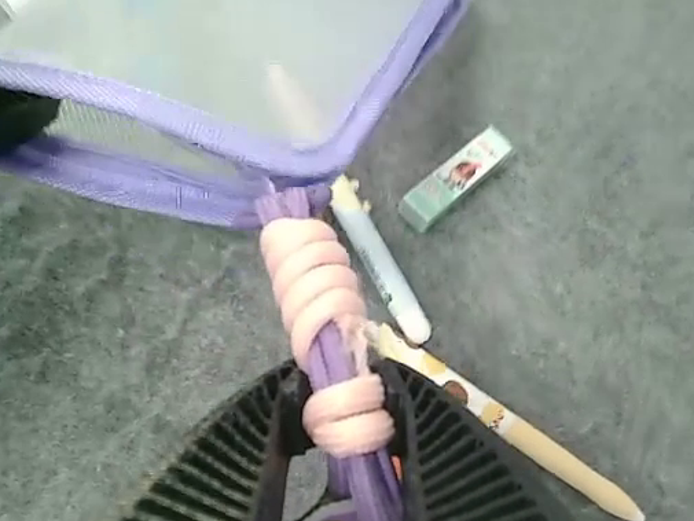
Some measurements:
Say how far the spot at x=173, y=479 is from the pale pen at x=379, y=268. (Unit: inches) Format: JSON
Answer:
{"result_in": 7.2}
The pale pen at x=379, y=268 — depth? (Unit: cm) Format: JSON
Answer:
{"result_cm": 27.2}
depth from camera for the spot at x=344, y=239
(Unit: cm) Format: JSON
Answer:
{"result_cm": 28.3}
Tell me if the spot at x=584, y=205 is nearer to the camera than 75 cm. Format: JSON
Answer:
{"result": true}
